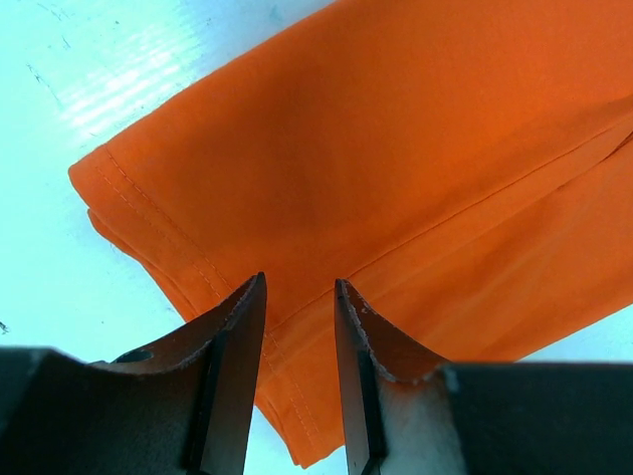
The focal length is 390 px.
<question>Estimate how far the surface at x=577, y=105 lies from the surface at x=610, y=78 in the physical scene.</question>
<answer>Approx. 17 mm</answer>
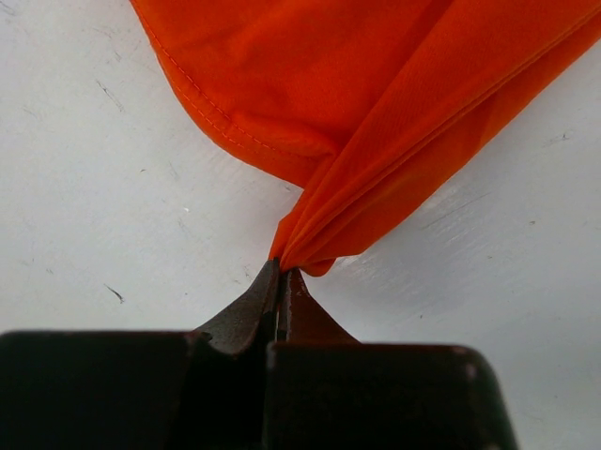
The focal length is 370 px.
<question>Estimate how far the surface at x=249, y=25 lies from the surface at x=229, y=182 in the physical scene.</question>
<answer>Approx. 64 mm</answer>
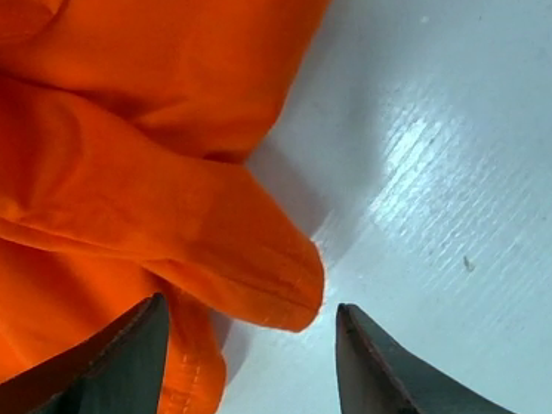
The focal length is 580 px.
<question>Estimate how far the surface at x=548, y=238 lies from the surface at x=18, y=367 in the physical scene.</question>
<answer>Approx. 210 mm</answer>
